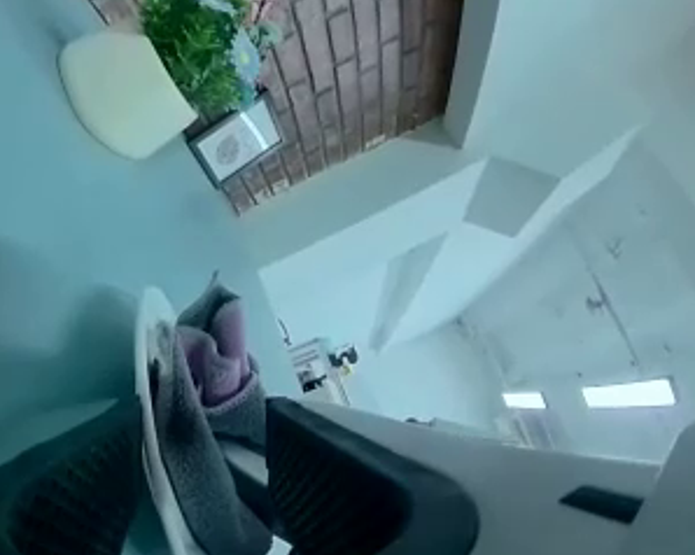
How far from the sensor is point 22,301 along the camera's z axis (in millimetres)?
98

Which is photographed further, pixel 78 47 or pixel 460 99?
pixel 460 99

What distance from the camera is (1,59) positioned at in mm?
110

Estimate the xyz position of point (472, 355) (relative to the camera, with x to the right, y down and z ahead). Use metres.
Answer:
(1.880, 1.158, 5.596)

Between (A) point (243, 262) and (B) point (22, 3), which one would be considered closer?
(B) point (22, 3)

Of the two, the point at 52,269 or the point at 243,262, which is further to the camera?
the point at 243,262

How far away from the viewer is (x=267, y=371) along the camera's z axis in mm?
496

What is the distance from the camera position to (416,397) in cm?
542.6

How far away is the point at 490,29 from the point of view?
663 mm

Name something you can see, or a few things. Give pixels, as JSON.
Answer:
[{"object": "plate", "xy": [157, 441]}]

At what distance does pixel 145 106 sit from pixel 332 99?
0.654m

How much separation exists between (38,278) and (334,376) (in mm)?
3610

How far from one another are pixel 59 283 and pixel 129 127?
16.5 cm

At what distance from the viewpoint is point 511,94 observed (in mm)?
908

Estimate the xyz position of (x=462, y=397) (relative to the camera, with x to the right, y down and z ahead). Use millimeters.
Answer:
(1733, 1735, 5437)

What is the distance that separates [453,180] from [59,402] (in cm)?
110.1

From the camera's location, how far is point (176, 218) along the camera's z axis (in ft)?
1.167

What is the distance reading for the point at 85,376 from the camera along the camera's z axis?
0.124 m
